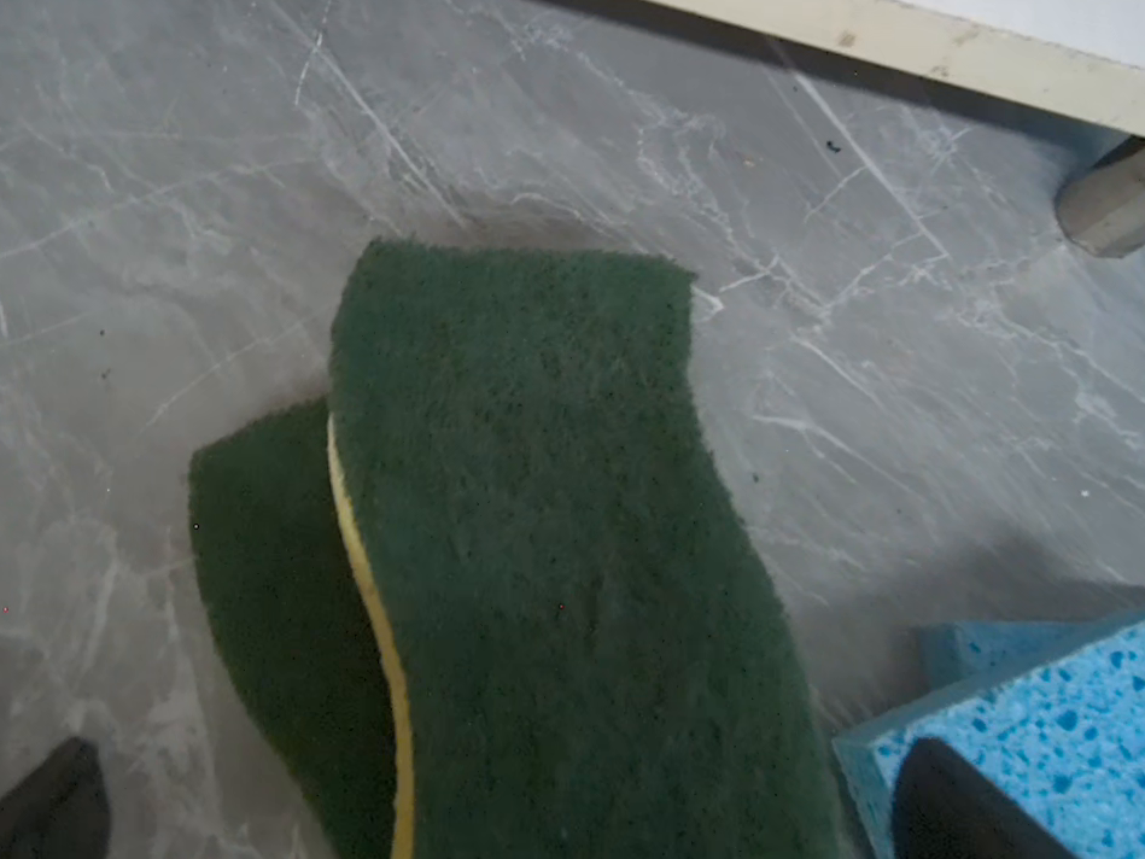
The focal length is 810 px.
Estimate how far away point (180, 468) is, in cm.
17.7
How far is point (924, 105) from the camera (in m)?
0.241
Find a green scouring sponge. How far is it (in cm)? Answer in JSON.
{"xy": [512, 659], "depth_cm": 12.5}
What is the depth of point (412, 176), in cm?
21.1
